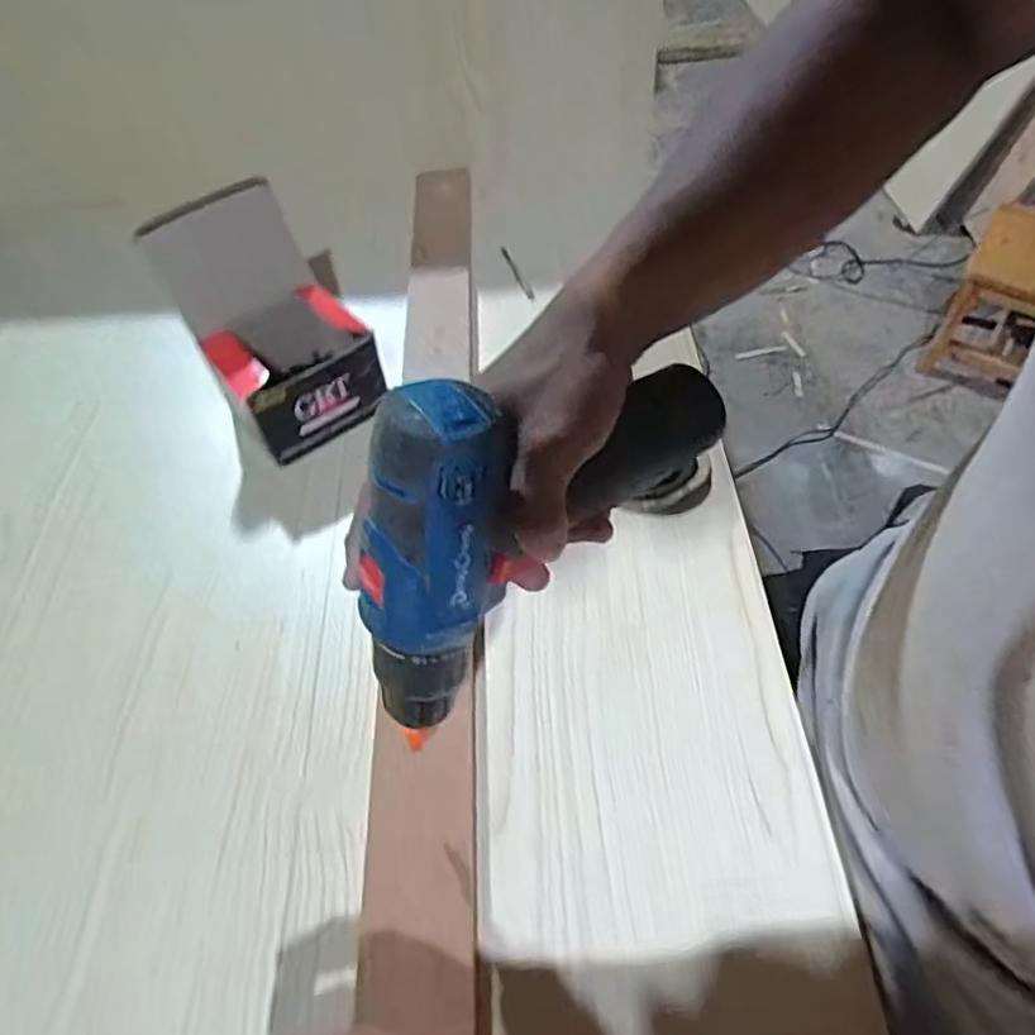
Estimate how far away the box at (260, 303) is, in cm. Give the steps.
Edge pixels: (198, 197), (342, 433)
Physical size ~ 22.5 cm
Size in the image = sqrt((342 - 198)**2 + (433 - 197)**2) = 276 px
Focal length ~ 720 px
Distance = focal length * physical size / size in the image = 720 * 22.5 / 276 = 58.7 cm
